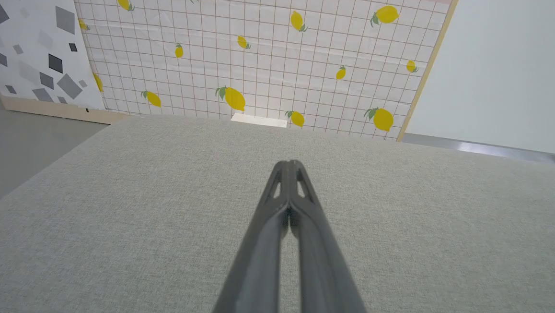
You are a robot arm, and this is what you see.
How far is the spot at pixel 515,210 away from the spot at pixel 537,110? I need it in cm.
119.6 cm

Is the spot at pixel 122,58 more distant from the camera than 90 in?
no

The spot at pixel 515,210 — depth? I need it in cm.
28.7 cm

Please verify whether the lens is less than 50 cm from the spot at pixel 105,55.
no

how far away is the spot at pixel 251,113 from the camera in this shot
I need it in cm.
96.6 cm

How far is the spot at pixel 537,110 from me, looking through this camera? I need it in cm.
101.7 cm

